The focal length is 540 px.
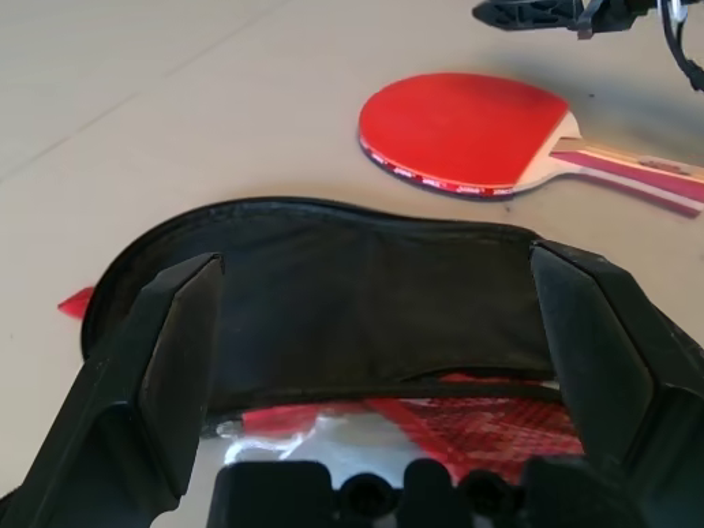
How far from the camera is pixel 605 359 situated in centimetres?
9.1

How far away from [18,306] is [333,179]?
0.22m

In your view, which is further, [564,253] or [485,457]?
[485,457]

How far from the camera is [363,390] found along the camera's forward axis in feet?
0.75

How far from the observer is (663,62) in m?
0.51

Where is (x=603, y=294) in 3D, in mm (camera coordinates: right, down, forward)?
(44, 5, 95)

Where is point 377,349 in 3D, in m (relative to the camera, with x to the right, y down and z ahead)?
(0.013, 0.044, 0.278)

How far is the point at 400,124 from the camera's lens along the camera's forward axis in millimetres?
426

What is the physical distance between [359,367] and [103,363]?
0.640 ft

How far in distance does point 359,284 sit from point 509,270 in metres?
0.09

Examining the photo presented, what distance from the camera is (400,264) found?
12.76 inches

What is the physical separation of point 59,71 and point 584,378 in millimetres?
582

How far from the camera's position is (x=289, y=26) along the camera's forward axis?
1.937 ft

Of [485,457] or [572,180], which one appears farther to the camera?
[572,180]

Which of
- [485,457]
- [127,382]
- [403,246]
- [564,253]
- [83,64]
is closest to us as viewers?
[127,382]

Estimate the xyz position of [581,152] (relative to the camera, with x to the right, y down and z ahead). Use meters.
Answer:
(0.161, -0.079, 0.379)

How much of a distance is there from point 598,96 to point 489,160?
0.15 metres

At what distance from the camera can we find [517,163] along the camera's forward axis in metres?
0.39

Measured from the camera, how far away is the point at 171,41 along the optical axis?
0.57 metres

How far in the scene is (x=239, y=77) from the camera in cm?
50.8

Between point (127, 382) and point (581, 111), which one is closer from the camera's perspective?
point (127, 382)

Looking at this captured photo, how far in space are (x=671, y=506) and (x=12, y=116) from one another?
543 millimetres

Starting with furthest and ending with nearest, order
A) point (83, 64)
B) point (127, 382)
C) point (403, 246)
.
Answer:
point (83, 64), point (403, 246), point (127, 382)
